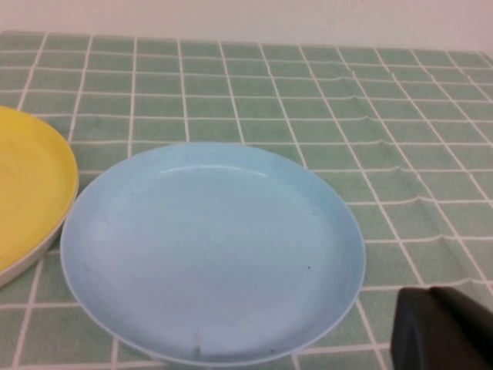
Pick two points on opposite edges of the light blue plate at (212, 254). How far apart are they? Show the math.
Actual size ≈ 18.3 cm
Opposite edges: (62, 254), (364, 254)
Apparent size = 364 - 62 = 302 px
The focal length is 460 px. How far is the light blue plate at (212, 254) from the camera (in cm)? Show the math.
Distance = focal length · actual size / apparent size = 460 · 18.3 / 302 = 27.9 cm
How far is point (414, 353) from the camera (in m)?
0.093
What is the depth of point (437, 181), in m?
0.394
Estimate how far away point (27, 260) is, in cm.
27.0
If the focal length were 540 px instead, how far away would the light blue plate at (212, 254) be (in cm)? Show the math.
Distance = focal length · actual size / apparent size = 540 · 18.3 / 302 = 32.7 cm
